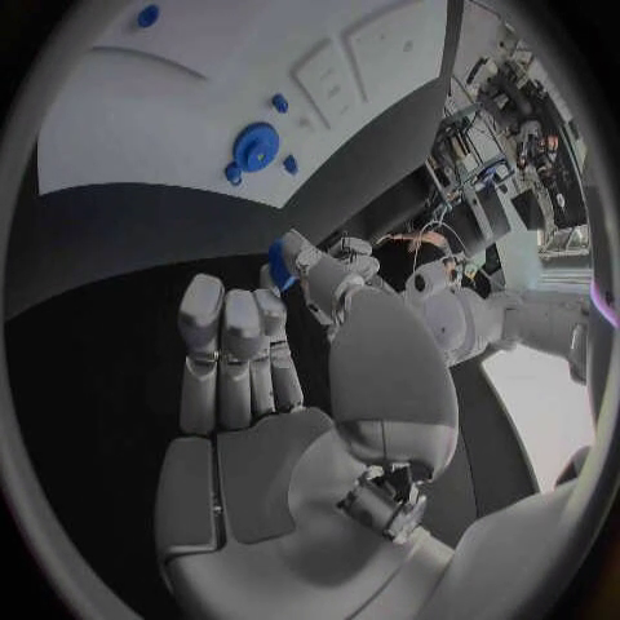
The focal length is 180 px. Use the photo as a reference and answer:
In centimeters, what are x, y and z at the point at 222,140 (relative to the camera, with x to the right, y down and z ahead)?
(-9.2, -15.3, 14.7)

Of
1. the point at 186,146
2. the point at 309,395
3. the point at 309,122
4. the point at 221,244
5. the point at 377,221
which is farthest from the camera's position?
the point at 377,221

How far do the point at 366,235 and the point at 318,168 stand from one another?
1.236 m

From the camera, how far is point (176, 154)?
0.125 m

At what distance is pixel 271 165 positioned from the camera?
0.748 feet

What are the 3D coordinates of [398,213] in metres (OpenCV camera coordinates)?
(0.780, -0.641, 1.244)

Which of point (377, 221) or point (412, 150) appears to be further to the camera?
point (377, 221)

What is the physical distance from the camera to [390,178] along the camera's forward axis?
1.653 ft

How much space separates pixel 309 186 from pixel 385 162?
0.793 ft

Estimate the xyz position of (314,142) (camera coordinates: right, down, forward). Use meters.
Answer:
(0.015, -0.210, 0.225)

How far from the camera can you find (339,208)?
542mm

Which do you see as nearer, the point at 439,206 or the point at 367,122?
the point at 367,122

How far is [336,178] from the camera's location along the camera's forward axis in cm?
36.5

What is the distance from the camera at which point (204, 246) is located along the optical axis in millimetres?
315

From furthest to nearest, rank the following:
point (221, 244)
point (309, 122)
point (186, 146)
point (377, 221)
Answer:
point (377, 221)
point (221, 244)
point (309, 122)
point (186, 146)

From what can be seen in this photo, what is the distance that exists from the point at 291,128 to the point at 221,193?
0.124m

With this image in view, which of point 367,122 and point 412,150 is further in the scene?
point 412,150

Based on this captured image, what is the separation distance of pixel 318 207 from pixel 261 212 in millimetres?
192

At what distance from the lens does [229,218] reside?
293mm

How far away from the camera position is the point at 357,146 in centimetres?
28.1

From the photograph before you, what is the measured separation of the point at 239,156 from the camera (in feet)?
0.553

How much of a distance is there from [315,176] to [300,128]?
0.136m

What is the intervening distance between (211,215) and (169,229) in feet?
0.234
